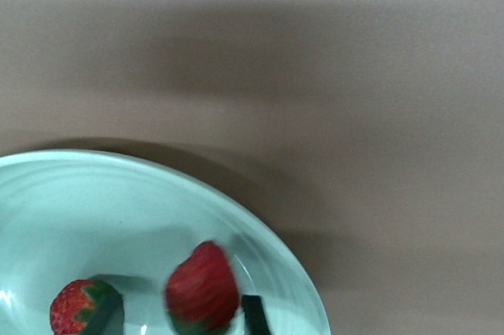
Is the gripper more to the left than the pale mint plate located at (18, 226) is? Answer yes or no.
no
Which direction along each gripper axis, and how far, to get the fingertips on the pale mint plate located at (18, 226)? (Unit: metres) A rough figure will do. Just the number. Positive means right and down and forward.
(-0.08, -0.03, 0.02)
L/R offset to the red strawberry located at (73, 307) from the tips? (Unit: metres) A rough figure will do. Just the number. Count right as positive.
-0.05
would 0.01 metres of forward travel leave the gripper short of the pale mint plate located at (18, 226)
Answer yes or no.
yes
